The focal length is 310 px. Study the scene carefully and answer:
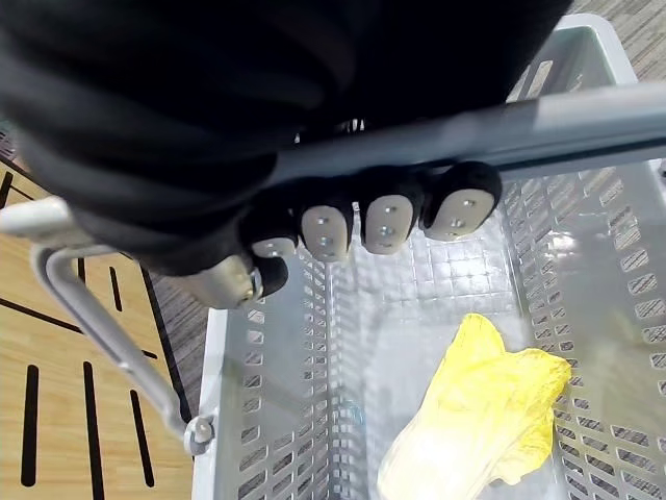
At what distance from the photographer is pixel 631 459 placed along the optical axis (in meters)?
0.181

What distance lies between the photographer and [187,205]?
0.183 feet

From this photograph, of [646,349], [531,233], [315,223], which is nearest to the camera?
[315,223]

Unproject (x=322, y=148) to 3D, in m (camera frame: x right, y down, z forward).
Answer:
(-0.001, -0.028, 0.077)

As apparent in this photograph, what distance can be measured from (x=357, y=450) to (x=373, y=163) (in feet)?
1.025

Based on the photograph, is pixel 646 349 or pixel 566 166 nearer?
pixel 566 166

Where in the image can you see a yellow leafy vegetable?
[479, 418]

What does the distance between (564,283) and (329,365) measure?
220 millimetres

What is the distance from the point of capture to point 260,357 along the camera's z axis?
0.221 m

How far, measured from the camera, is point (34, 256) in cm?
10.8

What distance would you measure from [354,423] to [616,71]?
32.9 cm

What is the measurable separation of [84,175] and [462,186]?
0.075 meters

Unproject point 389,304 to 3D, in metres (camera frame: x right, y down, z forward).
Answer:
(0.070, 0.046, 0.345)

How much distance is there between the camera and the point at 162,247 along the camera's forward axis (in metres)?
0.063

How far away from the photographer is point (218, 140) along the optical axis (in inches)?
1.97

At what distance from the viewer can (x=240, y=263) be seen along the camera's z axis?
8.2 cm

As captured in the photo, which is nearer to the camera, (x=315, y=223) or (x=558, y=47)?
(x=315, y=223)

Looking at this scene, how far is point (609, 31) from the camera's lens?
0.173 m
